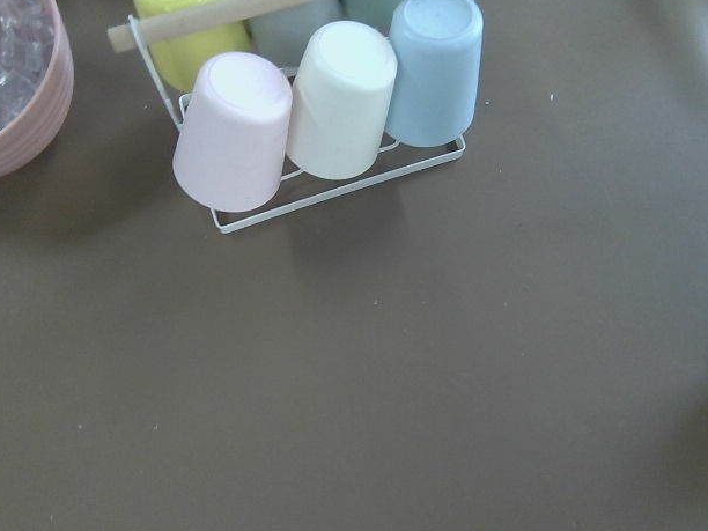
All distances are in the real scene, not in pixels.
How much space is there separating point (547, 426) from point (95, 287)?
1.260ft

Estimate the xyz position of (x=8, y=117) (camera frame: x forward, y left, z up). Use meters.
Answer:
(0.424, 0.272, 0.117)

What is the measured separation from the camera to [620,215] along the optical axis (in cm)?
48.0

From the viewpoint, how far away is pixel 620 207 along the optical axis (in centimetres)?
48.2

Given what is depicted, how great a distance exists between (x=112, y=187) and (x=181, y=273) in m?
0.100

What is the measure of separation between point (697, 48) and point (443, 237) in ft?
1.085

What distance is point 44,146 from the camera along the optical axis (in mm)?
445

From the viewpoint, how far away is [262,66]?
1.081 ft

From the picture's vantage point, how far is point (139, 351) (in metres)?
0.432

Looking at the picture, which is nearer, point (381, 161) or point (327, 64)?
point (327, 64)

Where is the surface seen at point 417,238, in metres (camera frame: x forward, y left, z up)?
(0.466, -0.055, 0.023)

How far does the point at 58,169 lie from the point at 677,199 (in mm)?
551

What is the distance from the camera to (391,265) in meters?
0.459

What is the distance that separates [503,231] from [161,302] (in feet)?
0.974

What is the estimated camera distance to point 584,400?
43.5 centimetres

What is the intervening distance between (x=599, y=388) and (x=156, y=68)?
16.85 inches

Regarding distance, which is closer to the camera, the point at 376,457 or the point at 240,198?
the point at 240,198

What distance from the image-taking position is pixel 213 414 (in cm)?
42.1

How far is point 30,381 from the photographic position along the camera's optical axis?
0.423 metres

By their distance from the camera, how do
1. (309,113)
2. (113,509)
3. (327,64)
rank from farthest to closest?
(113,509), (309,113), (327,64)

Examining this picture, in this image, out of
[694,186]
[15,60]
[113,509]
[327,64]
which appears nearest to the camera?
[327,64]

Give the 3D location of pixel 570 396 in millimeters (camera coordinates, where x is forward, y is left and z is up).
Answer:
(435, -176, -106)

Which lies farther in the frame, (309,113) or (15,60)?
(15,60)
